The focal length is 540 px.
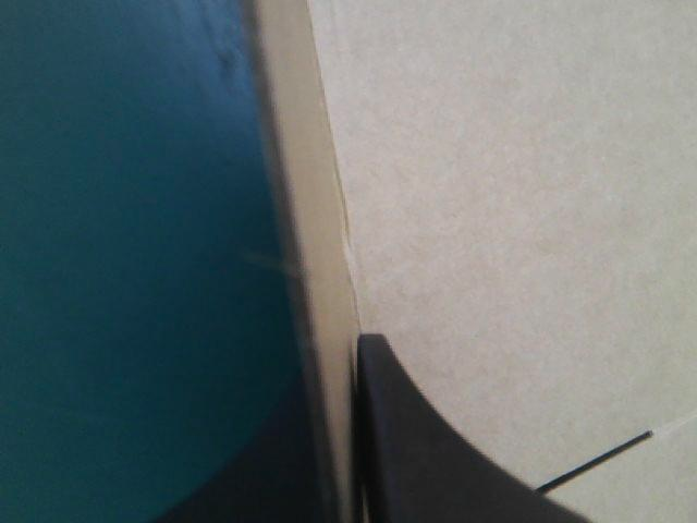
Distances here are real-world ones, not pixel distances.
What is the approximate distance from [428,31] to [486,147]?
2.03 inches

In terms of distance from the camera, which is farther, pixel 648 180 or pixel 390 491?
pixel 648 180

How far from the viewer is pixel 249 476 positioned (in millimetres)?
68

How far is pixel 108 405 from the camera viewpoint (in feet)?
0.77

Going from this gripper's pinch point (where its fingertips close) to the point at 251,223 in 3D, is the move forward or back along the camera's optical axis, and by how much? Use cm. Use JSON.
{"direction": "forward", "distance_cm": 10.2}

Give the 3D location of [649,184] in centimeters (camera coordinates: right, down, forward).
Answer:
(12.7, -2.1, 22.6)

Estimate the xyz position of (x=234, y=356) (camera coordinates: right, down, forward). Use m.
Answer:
(-0.047, 0.053, 0.232)

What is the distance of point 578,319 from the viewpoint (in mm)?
234

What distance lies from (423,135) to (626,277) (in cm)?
10.7

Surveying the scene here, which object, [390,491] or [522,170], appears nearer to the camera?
[390,491]

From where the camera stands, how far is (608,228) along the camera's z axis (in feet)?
0.75

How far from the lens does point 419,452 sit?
0.07 meters

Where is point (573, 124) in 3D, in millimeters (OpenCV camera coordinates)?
(93, -45, 221)

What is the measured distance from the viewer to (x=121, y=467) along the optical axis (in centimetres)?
24.0

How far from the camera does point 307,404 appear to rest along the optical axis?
0.287 feet

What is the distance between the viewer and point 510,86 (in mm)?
217

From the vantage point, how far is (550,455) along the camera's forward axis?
0.24 meters

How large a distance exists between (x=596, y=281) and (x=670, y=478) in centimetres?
10.1

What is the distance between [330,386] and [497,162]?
0.15 m

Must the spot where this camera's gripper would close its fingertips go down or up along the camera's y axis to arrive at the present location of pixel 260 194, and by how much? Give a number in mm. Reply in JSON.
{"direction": "up", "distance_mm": 48}

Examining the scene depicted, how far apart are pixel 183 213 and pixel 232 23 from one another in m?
0.08

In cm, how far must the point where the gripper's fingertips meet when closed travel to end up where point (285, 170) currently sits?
11.5

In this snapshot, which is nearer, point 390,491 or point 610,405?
point 390,491

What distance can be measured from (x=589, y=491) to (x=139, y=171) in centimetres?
24.2

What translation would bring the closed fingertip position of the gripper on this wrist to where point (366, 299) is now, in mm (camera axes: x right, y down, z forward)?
(8, -4, 108)
